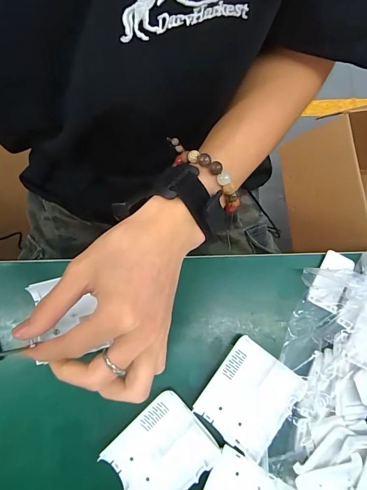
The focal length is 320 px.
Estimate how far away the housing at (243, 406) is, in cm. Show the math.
Endpoints: (277, 359), (223, 438)
Physical size ~ 8.4 cm
Size in pixels = sqrt((277 - 223)**2 + (438 - 359)**2) = 96 px
Distance from the camera = focal length * physical size / size in pixels = 320 * 8.4 / 96 = 28.0 cm
